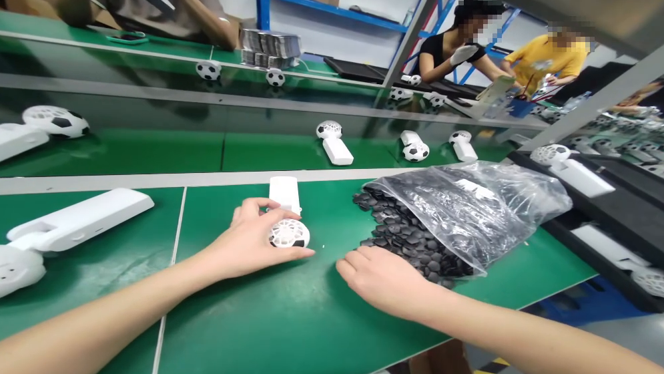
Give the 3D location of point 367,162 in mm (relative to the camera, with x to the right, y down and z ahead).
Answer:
(240, -216, 1417)

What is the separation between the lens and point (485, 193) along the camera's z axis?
15.36 inches

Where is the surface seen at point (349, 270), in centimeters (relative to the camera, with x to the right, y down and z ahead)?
(2.0, 12.5, 22.4)

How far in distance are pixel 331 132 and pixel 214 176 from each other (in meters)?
0.292

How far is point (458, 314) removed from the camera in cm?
17.8

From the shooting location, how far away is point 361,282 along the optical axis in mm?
204

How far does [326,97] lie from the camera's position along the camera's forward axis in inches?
46.78

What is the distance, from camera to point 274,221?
0.245 m

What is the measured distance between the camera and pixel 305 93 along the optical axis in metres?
1.157

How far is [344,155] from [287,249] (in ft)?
1.022

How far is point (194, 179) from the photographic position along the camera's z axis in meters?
0.357

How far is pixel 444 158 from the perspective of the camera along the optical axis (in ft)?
2.296

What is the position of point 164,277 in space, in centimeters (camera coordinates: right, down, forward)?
(-14.3, 10.3, 17.4)

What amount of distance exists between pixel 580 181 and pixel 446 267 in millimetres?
404

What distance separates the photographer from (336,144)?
495 mm
